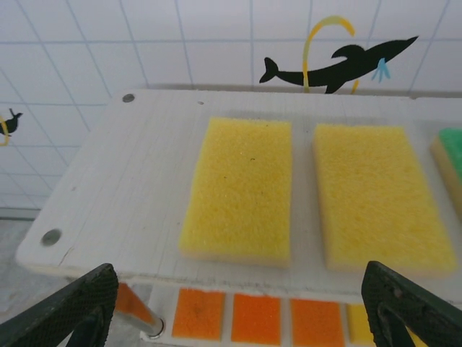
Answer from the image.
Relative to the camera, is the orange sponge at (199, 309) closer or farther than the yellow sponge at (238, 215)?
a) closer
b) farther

b

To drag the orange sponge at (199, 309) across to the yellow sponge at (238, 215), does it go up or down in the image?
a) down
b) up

b

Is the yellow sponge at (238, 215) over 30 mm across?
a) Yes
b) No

a

